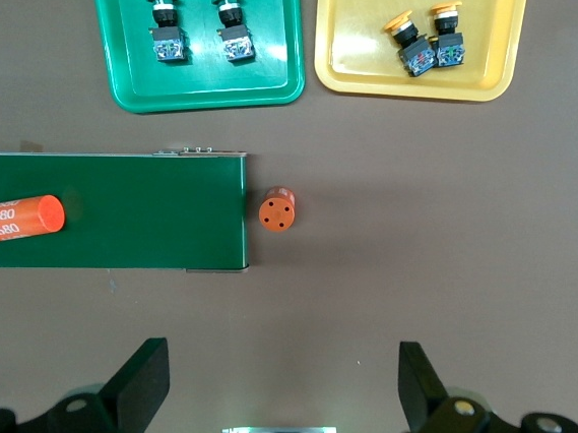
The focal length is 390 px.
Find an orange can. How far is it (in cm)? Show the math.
Location: (39, 215)
Endpoints: (20, 199), (26, 236)
Apparent size = √((26 - 20)² + (236 - 199)²) = 37 px
True size ≈ 4.6 cm
Distance = focal length × true size / apparent size = 390 × 4.6 / 37 = 48.5 cm
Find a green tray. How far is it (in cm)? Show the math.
Location: (146, 84)
Endpoints: (102, 38), (299, 26)
Apparent size = √((299 - 102)² + (38 - 26)²) = 197 px
True size ≈ 25.1 cm
Distance = focal length × true size / apparent size = 390 × 25.1 / 197 = 49.7 cm
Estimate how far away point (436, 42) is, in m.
0.51
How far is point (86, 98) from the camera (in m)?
0.53
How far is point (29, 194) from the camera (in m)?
0.49
